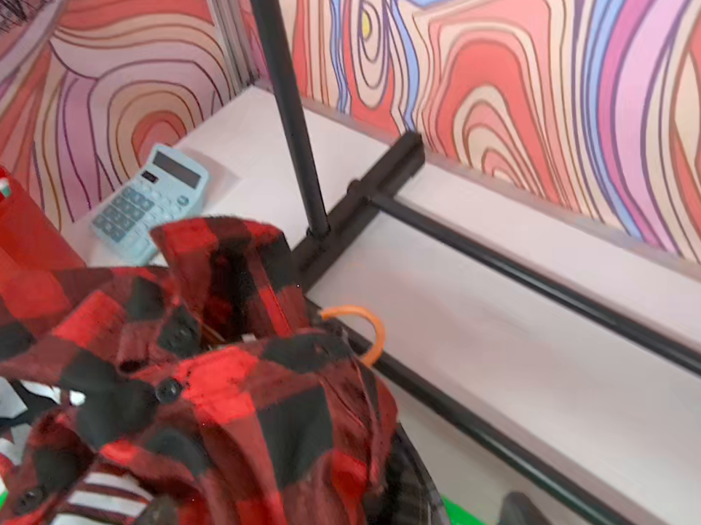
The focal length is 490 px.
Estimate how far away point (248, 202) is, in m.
0.657
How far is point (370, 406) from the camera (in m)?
0.268
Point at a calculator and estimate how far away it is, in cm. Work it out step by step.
Position in the image: (164, 195)
Edge pixels: (115, 250), (192, 161)
Size in the image = √((192 − 115)² + (250 − 161)²) = 118 px
True size ≈ 14.6 cm
Distance from the camera = focal length × true size ÷ size in the image = 490 × 14.6 ÷ 118 = 60.6 cm
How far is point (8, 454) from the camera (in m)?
0.311
